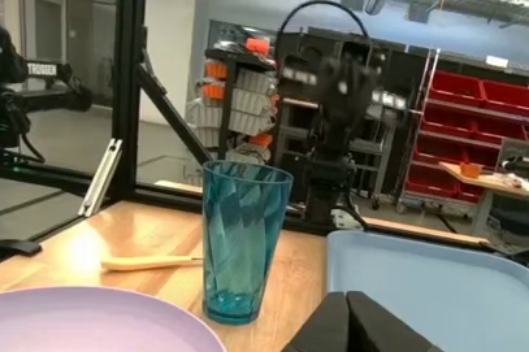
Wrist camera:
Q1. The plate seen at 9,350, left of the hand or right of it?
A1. left

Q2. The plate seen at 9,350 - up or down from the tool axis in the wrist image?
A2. down

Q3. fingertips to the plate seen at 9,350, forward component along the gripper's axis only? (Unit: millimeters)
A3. 182

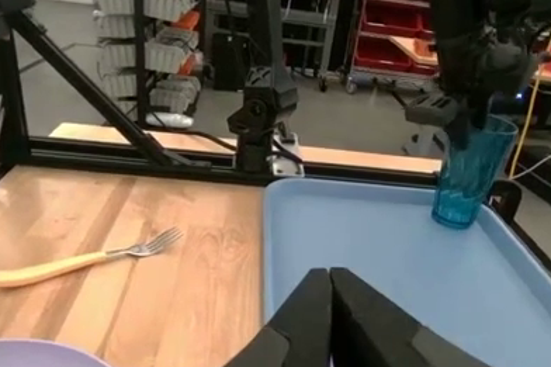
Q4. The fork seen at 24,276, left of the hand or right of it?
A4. left

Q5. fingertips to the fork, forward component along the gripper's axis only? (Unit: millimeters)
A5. 298

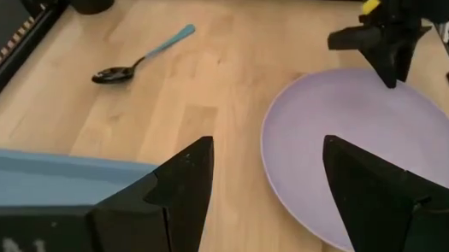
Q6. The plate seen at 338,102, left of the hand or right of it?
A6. right

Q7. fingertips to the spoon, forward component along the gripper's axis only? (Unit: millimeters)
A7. 329

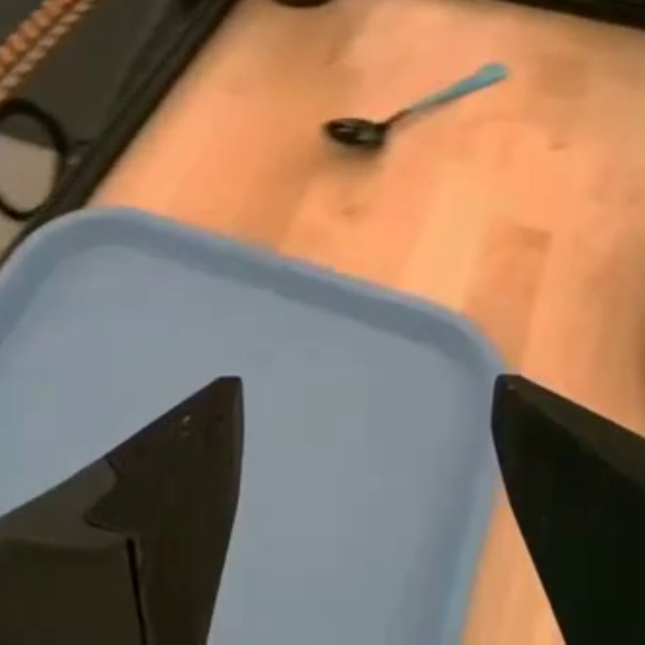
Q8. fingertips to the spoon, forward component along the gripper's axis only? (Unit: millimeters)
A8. 440

